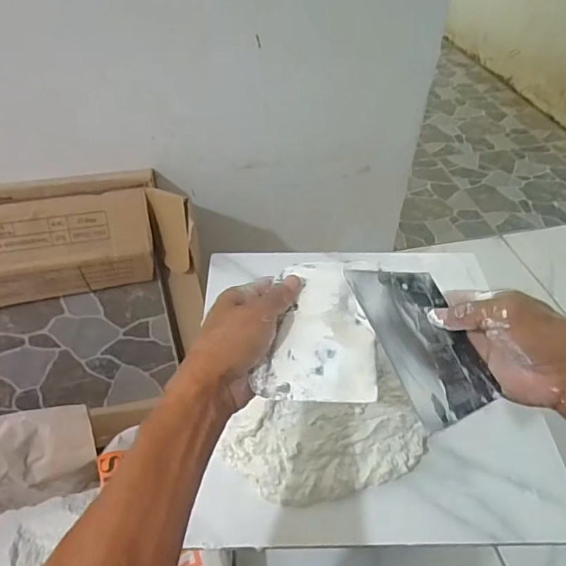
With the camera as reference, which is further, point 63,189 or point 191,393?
point 63,189

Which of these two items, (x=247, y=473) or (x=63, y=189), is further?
(x=63, y=189)

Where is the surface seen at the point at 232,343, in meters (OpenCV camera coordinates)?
(-0.036, 0.043, 0.336)

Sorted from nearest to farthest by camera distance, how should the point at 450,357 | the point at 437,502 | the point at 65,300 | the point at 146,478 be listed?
the point at 146,478, the point at 450,357, the point at 437,502, the point at 65,300

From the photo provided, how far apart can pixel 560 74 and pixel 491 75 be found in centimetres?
32.8

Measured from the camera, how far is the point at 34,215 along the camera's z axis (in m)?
0.71

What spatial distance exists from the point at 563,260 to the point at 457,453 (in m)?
0.84

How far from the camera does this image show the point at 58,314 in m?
0.79

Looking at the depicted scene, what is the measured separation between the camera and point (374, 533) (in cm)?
44.4

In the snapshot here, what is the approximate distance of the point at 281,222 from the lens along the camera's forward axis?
89.0 centimetres

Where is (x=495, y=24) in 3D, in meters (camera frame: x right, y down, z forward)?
(0.826, -1.003, 1.825)

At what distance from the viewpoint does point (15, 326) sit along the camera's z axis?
2.556 feet

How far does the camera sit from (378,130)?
0.81 metres

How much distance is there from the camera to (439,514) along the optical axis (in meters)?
0.46

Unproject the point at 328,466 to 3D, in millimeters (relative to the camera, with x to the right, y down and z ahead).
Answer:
(45, 183, 471)

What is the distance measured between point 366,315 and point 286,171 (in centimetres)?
52.0

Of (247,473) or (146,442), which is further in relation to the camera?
(247,473)

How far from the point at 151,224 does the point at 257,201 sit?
0.677ft

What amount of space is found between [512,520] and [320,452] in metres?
0.19

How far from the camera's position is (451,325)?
37.8 centimetres

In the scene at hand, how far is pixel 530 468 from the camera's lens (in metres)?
0.49

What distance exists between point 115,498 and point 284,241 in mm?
682

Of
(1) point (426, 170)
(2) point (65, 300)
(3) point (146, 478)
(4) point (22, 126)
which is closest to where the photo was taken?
(3) point (146, 478)
